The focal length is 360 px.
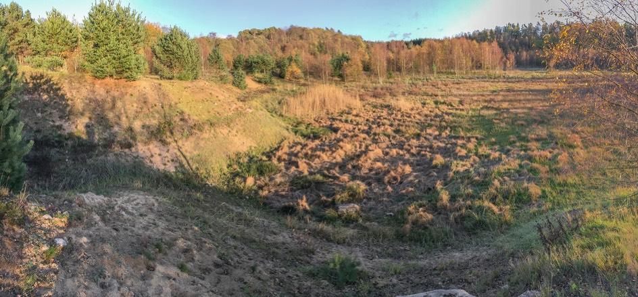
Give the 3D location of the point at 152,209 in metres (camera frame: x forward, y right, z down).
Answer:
(8.35, -3.86, 1.41)

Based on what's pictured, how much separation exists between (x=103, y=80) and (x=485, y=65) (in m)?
77.8

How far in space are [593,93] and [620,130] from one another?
1.16m

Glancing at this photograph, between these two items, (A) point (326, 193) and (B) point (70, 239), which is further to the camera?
(A) point (326, 193)

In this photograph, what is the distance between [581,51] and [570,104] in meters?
1.26

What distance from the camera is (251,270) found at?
7113 millimetres

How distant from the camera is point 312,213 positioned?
12414 mm

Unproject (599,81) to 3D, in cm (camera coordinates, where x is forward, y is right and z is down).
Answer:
(702, 547, -130)

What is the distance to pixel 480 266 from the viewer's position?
761 cm

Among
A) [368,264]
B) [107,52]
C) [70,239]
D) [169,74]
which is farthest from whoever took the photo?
[169,74]

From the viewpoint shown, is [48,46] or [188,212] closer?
[188,212]

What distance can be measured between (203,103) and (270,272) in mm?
16696

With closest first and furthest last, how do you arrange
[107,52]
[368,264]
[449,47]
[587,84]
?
1. [587,84]
2. [368,264]
3. [107,52]
4. [449,47]

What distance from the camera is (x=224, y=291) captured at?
20.2 ft

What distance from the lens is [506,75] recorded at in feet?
224

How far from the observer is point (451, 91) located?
4619 centimetres

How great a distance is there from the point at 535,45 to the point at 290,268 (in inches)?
293

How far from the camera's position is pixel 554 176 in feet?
40.9

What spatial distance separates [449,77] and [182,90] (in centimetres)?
5710

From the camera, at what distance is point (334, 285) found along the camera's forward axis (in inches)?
292

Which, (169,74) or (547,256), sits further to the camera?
(169,74)

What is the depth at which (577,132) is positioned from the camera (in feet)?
62.0

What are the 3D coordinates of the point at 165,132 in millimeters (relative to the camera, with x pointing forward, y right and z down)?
(17125, -7303, -770)
